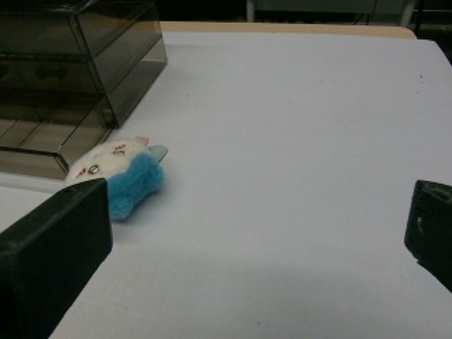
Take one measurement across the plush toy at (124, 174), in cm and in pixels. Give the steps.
Physical size ≈ 4.9 cm
Endpoints: (96, 146), (145, 195)
Apparent size = √((145 − 96)² + (195 − 146)²) = 69 px
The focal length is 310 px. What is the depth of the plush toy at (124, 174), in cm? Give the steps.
Depth = focal length × physical size / apparent size = 310 × 4.9 / 69 = 22.0 cm
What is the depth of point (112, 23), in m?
0.25
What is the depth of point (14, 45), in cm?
24.1
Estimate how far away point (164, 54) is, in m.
0.36
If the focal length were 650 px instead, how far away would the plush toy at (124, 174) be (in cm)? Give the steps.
Depth = focal length × physical size / apparent size = 650 × 4.9 / 69 = 46.2 cm
